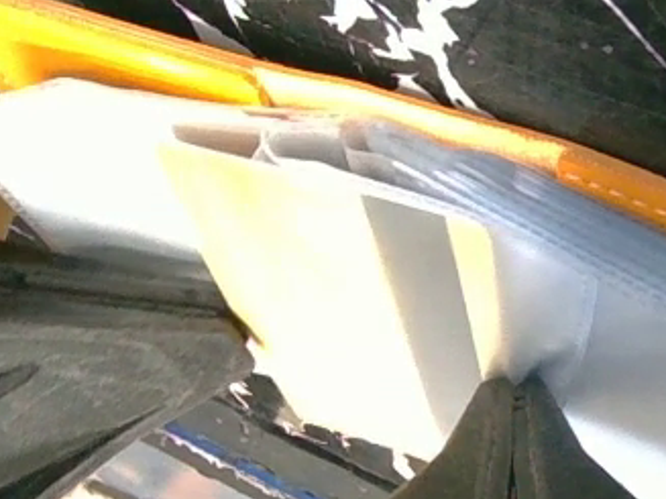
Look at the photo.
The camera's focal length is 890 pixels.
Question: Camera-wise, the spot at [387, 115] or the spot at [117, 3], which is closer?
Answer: the spot at [387, 115]

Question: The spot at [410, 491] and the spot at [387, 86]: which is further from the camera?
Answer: the spot at [387, 86]

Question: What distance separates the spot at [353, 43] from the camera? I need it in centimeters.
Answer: ~11.6 cm

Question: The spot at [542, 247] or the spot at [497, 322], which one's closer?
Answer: the spot at [542, 247]

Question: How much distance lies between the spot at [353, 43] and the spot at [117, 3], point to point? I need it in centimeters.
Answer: ~4.5 cm

